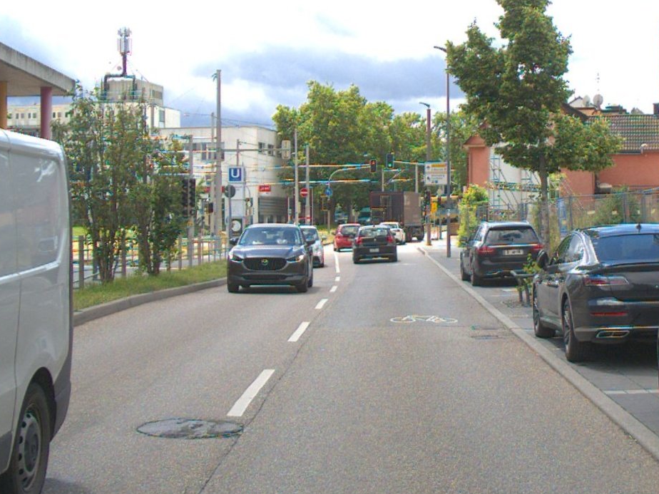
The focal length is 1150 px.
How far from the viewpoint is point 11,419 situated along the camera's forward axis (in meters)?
5.62

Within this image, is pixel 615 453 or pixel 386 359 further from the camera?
pixel 386 359

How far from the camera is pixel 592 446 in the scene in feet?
26.4

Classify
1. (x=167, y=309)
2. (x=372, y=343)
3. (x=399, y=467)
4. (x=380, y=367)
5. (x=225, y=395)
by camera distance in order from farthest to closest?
(x=167, y=309) > (x=372, y=343) > (x=380, y=367) > (x=225, y=395) > (x=399, y=467)

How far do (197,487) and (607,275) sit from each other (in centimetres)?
609

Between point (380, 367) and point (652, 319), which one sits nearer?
point (652, 319)

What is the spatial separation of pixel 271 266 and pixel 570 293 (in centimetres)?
1408

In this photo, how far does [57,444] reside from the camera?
257 inches

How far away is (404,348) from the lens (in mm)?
14105

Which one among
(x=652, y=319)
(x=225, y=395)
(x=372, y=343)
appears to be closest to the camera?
(x=225, y=395)

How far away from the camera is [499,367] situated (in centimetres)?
1236

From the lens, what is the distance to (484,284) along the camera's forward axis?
88.2 ft

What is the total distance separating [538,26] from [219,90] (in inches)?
1964

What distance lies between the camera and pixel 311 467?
7.34 m

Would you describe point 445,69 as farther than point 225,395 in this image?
Yes

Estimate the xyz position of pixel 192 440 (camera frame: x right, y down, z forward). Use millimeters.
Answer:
(-983, 1322, 8425)

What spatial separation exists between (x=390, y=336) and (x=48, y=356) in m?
9.71

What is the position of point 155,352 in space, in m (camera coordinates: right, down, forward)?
(-2.00, 1.16, 13.52)

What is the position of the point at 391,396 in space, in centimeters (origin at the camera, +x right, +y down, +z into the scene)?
(55, 126, 1021)

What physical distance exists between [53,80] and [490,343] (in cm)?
1735

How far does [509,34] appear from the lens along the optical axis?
20.8 metres

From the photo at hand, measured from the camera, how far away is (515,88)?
65.4 feet

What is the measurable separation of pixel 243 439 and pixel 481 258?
1844 cm
